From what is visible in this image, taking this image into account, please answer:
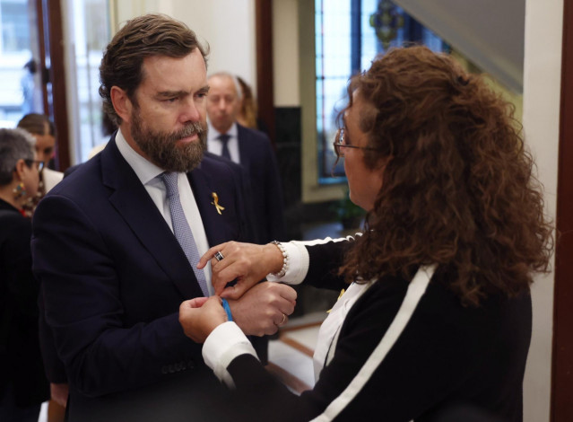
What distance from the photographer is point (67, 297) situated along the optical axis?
137 cm

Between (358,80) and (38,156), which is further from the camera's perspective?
(38,156)

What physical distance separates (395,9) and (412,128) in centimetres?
764

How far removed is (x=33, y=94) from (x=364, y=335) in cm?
463

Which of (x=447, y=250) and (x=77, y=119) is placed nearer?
(x=447, y=250)

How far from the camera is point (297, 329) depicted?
4617mm

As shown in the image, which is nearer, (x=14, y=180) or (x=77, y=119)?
(x=14, y=180)

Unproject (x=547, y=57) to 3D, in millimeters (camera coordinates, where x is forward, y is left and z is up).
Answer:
(2090, -874, 515)

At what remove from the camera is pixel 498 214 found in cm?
112

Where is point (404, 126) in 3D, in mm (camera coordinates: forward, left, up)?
(1119, -212, 152)

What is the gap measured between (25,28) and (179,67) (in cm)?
397

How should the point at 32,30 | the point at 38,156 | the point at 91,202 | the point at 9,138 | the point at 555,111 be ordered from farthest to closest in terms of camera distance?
the point at 32,30, the point at 38,156, the point at 9,138, the point at 555,111, the point at 91,202

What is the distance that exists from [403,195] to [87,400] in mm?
899

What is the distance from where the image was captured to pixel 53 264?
1394 mm

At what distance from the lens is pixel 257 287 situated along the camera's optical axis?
4.66 ft

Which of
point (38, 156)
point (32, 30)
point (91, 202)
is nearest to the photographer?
point (91, 202)

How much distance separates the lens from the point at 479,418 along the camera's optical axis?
3.52 feet

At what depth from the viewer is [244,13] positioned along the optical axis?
4.66 m

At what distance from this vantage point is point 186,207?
1.65 meters

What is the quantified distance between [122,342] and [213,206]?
486mm

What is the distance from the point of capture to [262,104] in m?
4.67

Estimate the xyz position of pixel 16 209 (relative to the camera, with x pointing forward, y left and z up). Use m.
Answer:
(2.36, 1.02, 0.01)

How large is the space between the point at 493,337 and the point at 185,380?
70cm
